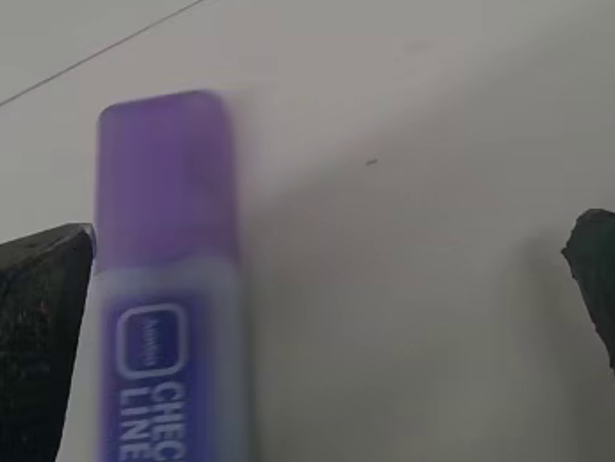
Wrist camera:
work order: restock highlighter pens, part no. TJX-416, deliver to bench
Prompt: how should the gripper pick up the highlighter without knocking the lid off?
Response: grip it gently around the middle of the body rather than by the cap.

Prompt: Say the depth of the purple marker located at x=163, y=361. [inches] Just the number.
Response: 5

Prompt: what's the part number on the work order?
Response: TJX-416

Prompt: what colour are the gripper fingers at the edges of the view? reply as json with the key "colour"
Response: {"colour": "black"}

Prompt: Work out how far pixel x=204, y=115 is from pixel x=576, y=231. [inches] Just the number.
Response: 3

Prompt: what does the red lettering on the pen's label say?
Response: the lettering isn't red, it's white, and the part in view reads something like "check line".

